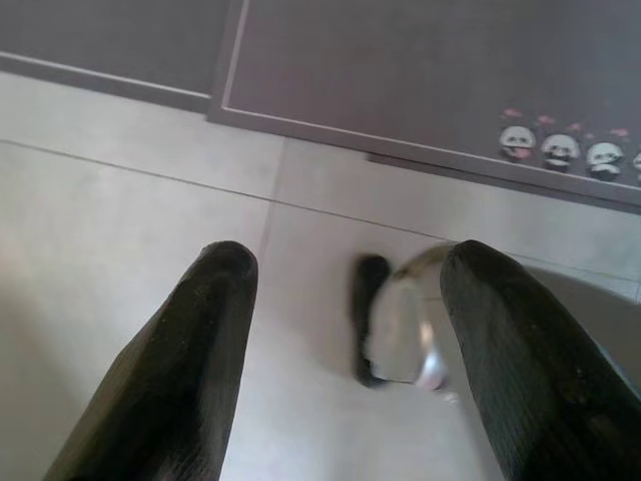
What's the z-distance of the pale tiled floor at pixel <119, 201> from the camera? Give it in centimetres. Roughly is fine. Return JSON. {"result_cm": 63}
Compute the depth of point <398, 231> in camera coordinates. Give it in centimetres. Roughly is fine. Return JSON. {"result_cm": 60}
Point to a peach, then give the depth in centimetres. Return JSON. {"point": null, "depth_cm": null}
